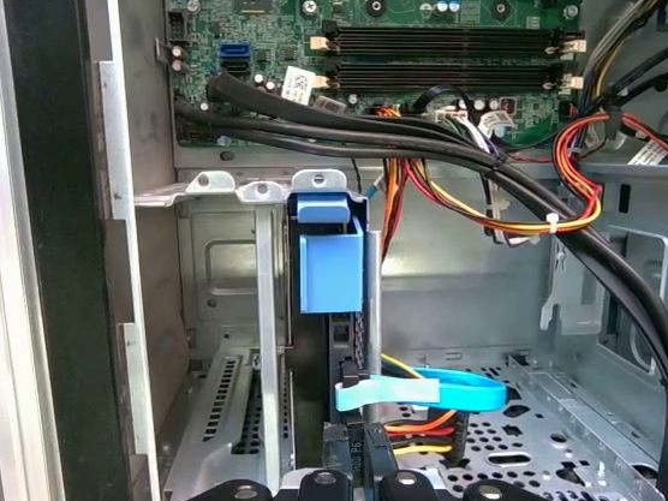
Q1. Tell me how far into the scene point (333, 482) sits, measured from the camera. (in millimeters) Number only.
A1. 111

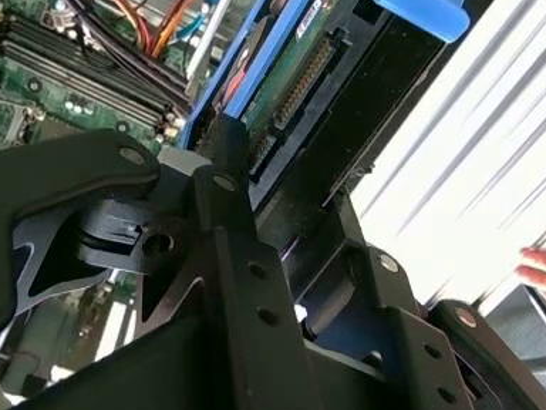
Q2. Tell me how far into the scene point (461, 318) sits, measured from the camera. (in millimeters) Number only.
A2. 119

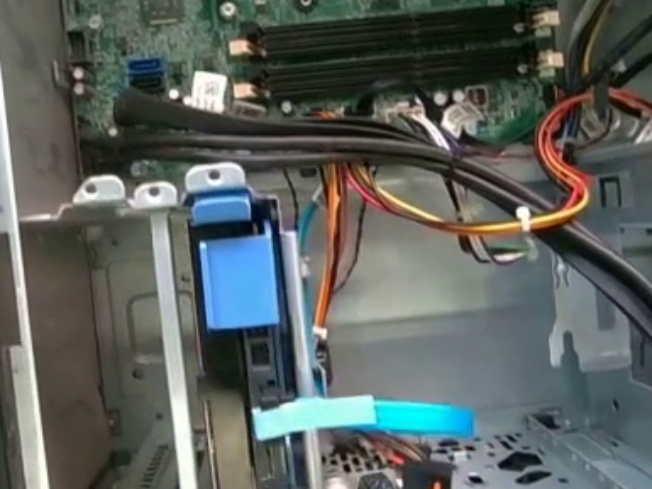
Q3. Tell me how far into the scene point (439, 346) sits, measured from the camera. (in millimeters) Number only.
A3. 364

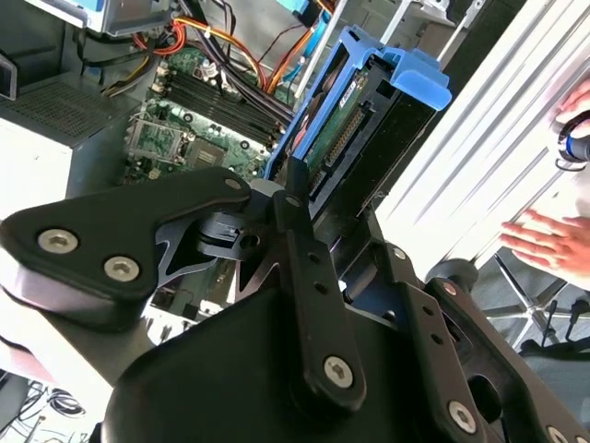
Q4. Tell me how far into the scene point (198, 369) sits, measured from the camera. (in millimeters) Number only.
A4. 61

